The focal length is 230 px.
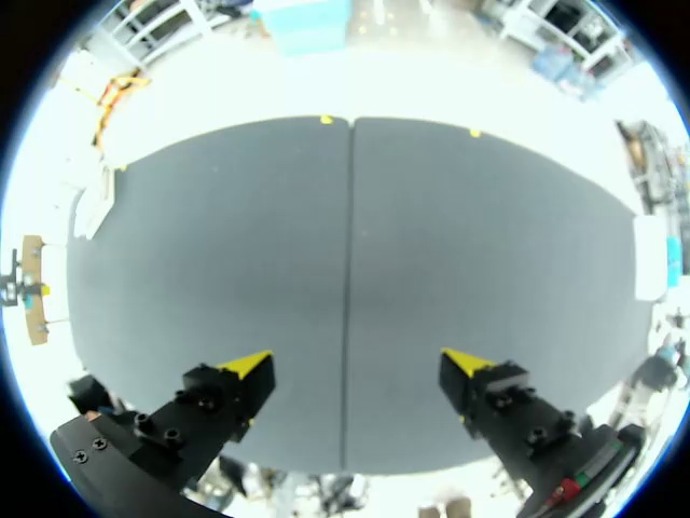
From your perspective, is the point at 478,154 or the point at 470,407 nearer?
the point at 470,407

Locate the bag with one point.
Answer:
(95, 204)

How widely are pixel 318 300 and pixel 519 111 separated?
23.30 inches

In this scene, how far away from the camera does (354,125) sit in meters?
0.327

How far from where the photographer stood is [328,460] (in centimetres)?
32.6

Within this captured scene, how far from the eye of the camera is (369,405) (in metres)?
0.326

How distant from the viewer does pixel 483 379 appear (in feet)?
0.233

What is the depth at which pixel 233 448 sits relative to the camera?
32.6 cm

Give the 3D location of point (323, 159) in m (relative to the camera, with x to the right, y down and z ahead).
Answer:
(-0.050, -0.170, 0.326)

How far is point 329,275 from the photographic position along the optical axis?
0.326 meters

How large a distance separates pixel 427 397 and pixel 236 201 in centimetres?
44.9

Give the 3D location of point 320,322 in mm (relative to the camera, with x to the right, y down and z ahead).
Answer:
(-51, 77, 326)

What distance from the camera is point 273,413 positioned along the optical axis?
32.5 centimetres

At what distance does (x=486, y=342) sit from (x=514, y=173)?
31.4cm

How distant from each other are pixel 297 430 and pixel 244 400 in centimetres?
34.5

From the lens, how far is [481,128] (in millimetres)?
330

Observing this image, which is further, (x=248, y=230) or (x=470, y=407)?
(x=248, y=230)

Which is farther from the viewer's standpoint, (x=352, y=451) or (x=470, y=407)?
(x=352, y=451)
